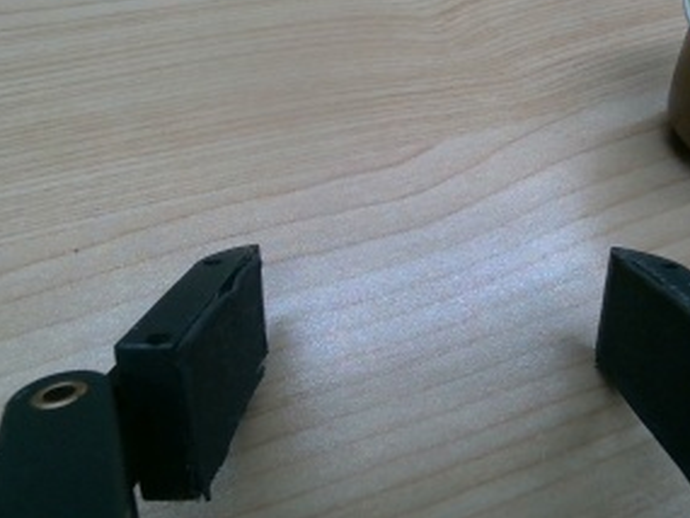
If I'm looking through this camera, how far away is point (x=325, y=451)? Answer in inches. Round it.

4 inches

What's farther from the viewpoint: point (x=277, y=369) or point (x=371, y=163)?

point (x=371, y=163)

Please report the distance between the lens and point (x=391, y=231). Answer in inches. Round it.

5 inches

